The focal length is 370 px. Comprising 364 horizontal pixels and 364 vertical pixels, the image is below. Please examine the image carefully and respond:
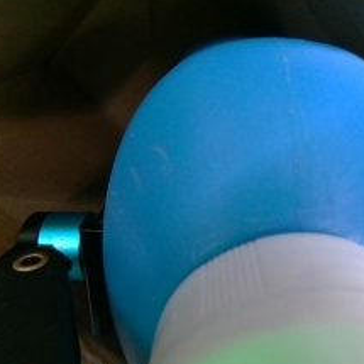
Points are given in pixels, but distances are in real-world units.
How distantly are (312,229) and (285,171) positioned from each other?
0.012 meters

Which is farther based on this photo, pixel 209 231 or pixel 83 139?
pixel 83 139

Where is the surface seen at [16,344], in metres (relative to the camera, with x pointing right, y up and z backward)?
(-0.026, -0.026, -0.060)

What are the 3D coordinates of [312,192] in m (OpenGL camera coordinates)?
(0.024, -0.002, -0.067)

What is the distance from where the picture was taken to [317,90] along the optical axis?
0.069m

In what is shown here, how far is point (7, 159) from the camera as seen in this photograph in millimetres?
117

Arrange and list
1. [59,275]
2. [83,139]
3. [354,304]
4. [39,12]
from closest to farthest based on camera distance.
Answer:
[354,304], [59,275], [39,12], [83,139]

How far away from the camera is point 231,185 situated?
0.225 feet

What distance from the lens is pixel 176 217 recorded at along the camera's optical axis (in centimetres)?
7.2

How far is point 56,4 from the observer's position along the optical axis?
0.441 feet

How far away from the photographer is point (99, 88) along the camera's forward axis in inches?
8.56

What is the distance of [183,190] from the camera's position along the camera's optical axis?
0.236ft

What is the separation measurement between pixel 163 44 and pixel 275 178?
0.164 meters

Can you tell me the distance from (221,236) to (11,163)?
0.251ft

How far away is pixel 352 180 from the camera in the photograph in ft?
0.220

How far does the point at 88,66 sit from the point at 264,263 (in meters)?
0.184

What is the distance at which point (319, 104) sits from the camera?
0.224 feet

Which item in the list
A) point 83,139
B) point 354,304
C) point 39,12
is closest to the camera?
point 354,304

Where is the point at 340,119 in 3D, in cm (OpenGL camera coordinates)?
(3.0, 1.2, -6.8)

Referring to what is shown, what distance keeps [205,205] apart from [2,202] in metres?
0.048

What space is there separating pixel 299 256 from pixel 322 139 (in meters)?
0.023

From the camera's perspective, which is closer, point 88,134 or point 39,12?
point 39,12

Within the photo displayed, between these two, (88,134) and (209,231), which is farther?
(88,134)
